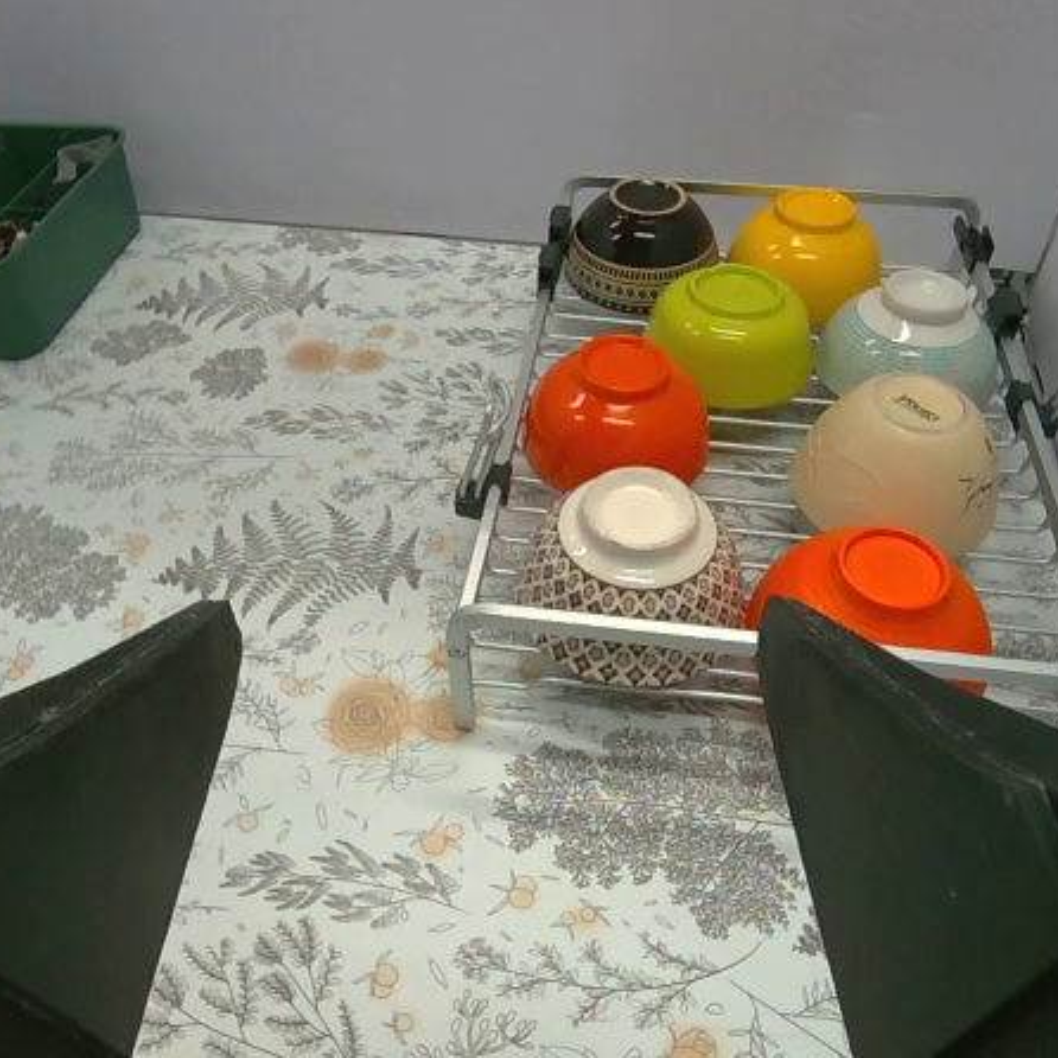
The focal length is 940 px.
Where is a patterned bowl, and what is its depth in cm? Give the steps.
Pixel: (916, 323)
Edge pixels: (826, 327), (991, 341)
Size in pixels = √((991 - 826)² + (341 - 327)²) = 166 px
Physical size ≈ 9.5 cm
Depth = focal length · physical size / size in pixels = 940 · 9.5 / 166 = 53.8 cm
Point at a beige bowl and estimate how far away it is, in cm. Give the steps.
Pixel: (900, 454)
Edge pixels: (807, 439), (997, 477)
Size in pixels = √((997 - 807)² + (477 - 439)²) = 194 px
Physical size ≈ 9.6 cm
Depth = focal length · physical size / size in pixels = 940 · 9.6 / 194 = 46.5 cm
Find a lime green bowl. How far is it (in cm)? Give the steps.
Pixel: (731, 323)
Edge pixels: (687, 276), (793, 394)
Size in pixels = √((793 - 687)² + (394 - 276)²) = 159 px
Physical size ≈ 9.8 cm
Depth = focal length · physical size / size in pixels = 940 · 9.8 / 159 = 57.9 cm
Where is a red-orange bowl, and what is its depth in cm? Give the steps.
Pixel: (878, 582)
Edge pixels: (767, 572), (975, 595)
Size in pixels = √((975 - 767)² + (595 - 572)²) = 209 px
Physical size ≈ 8.9 cm
Depth = focal length · physical size / size in pixels = 940 · 8.9 / 209 = 40.0 cm
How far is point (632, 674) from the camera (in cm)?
42.9
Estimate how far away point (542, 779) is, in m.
0.452
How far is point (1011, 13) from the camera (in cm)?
63.1
